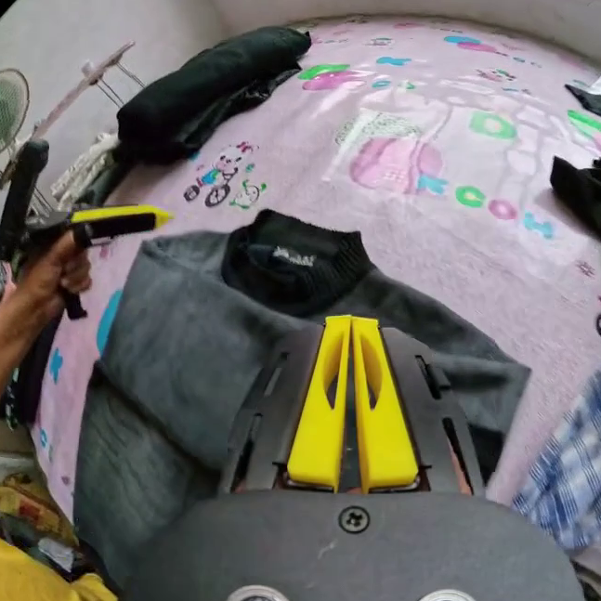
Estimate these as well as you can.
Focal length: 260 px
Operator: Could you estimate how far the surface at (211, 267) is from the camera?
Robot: about 0.389 meters
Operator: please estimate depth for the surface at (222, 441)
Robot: about 0.269 meters
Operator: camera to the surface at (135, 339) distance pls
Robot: about 0.363 meters
